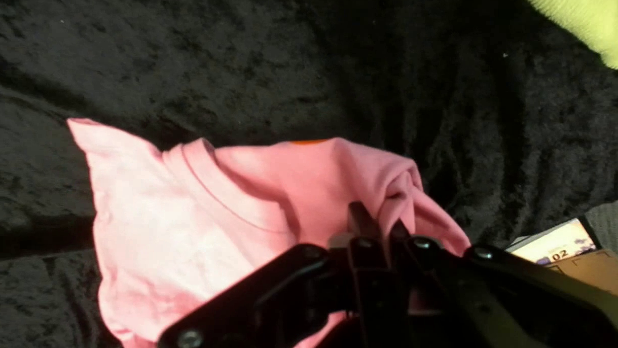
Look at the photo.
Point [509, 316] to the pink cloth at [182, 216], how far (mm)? 171 mm
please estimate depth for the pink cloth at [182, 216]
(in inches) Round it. 8 in
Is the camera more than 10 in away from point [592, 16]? no
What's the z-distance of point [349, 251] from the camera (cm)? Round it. 12 cm
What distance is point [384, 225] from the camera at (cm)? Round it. 15 cm
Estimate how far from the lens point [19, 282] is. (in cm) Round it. 28 cm
